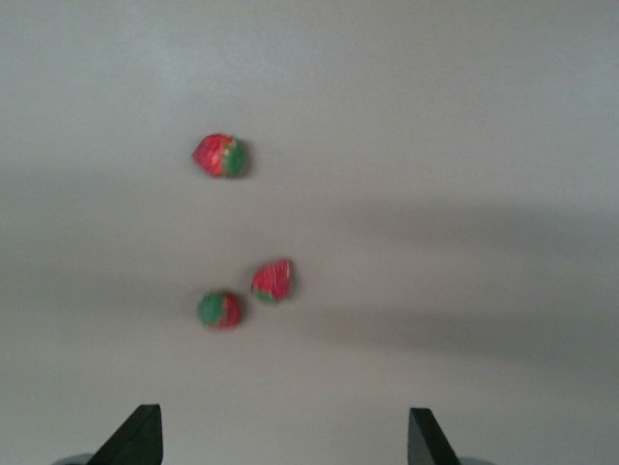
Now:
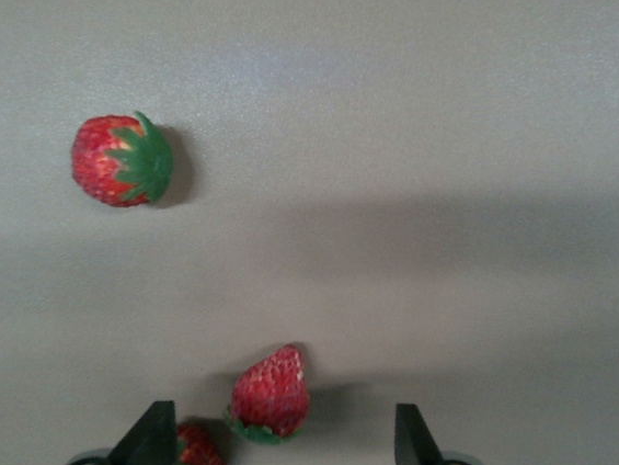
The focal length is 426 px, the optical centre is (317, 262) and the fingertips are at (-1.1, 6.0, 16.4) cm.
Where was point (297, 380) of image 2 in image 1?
[286, 277]
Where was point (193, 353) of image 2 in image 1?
[235, 255]
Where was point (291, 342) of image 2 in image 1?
[287, 258]
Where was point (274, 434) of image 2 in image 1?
[272, 298]
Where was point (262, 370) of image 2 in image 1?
[269, 269]
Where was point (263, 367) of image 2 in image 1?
[270, 268]
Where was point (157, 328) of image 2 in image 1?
[219, 240]
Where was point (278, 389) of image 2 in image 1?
[277, 278]
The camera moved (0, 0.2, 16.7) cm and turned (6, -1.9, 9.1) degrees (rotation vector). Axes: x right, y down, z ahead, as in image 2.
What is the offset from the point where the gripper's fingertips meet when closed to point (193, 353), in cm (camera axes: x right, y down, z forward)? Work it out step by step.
Same point in image 1: (235, 255)
Lens distortion: small
Without the rotation = (235, 255) rotated by (-6, 1.9, -9.1) degrees = (253, 311)
Disparity in x = 253 - 193 = 60 px
Pixels from centre = 253 - 317 = -64 px
Depth = (focal length · move right - pixels from centre · move ahead) / disparity = (426 · 0 - (-64) · 16.7) / 60 = (0 - (-1068.8)) / 60 = 1068.8 / 60 = 17.8 cm
Right of the camera = (x - centre x) · depth / focal length = (193 - 317) · 17.8 / 426 = -5.2 cm
Down from the camera = (y - centre y) · depth / focal length = (353 - 262) · 17.8 / 426 = 3.8 cm
Offset = (right, down, depth) - fingertips = (-5.2, 3.8, 17.8) - (-1.1, 6.0, 16.4) = (-4.1, -2.2, 1.4) cm
Between the fingers? no
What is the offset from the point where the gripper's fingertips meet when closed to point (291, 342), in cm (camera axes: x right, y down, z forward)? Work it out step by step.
Same point in image 1: (287, 258)
Lens distortion: small
Without the rotation = (287, 258) rotated by (-6, 1.9, -9.1) degrees = (304, 306)
Disparity in y = 306 - 342 = -36 px
Pixels from centre = 306 - 262 = 44 px
Depth = (focal length · move down - pixels from centre · move ahead) / disparity = (426 · 0.2 - 44 · 16.7) / (-36) = (85.2 - 734.8) / (-36) = -649.6 / (-36) = 18.0 cm
Right of the camera = (x - centre x) · depth / focal length = (291 - 317) · 18.0 / 426 = -1.1 cm
Down from the camera = (y - centre y) · depth / focal length = (342 - 262) · 18.0 / 426 = 3.4 cm
Offset = (right, down, depth) - fingertips = (-1.1, 3.4, 18.0) - (-1.1, 6.0, 16.4) = (0.0, -2.6, 1.6) cm
Between the fingers? no
